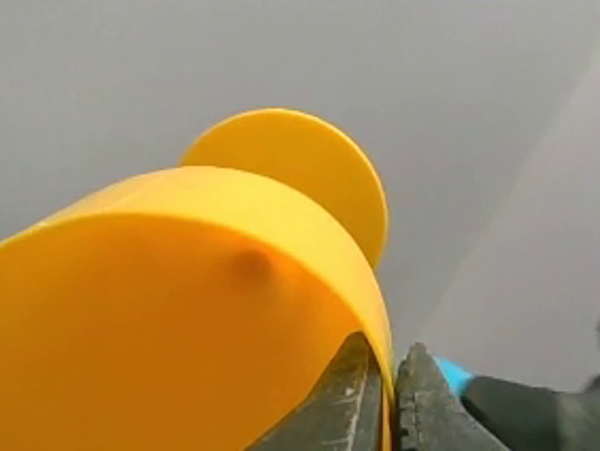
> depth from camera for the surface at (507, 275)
approx. 1131 millimeters
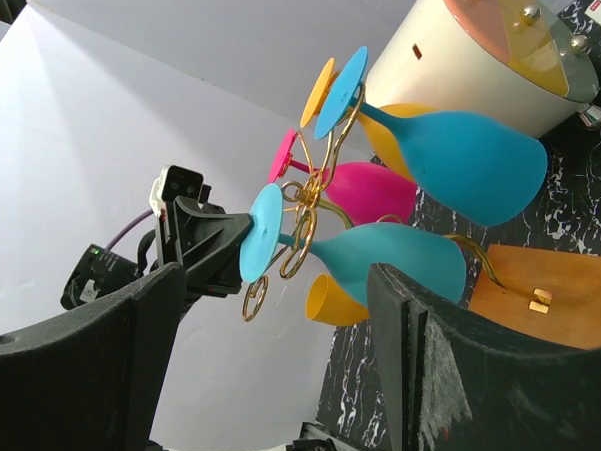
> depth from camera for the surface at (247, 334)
approx. 913 millimeters
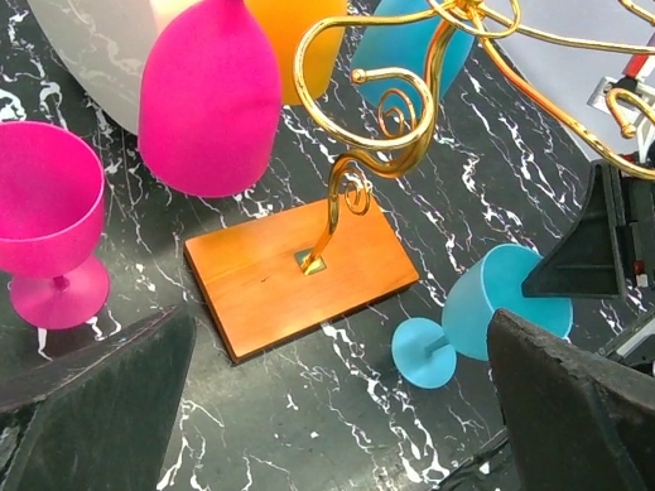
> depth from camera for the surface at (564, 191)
approx. 695 millimeters
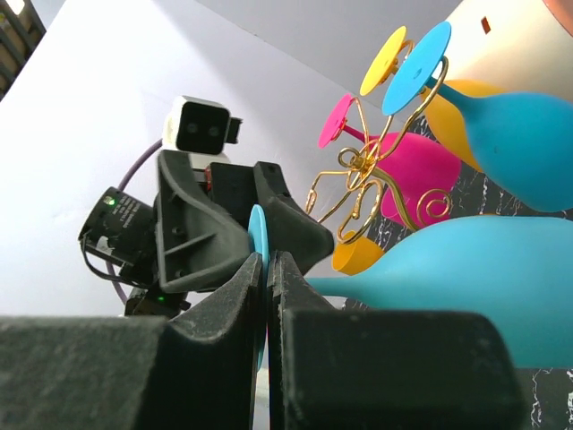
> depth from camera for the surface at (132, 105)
approx. 861 millimeters
